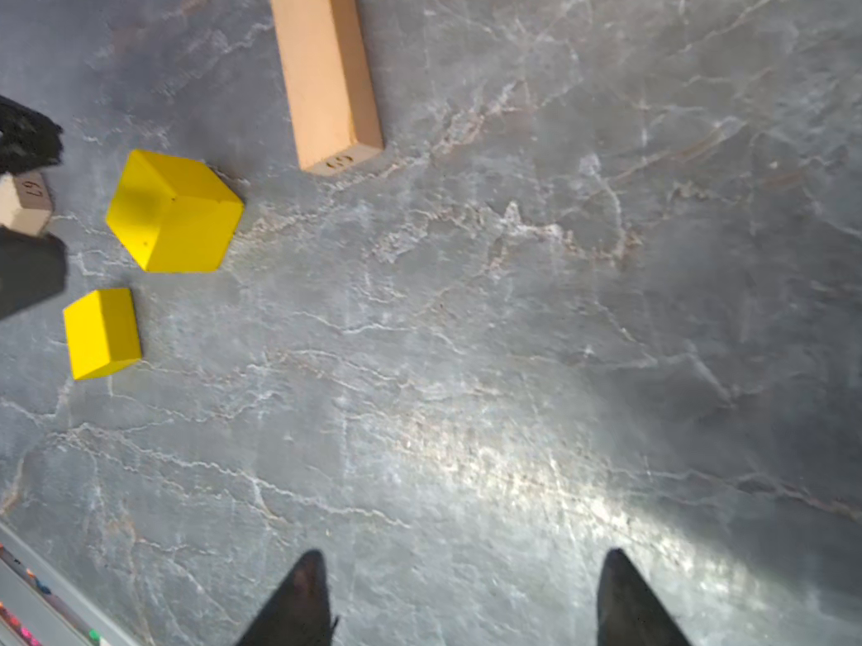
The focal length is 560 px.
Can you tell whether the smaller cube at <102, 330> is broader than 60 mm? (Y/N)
N

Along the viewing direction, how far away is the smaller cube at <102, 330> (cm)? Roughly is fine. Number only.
23

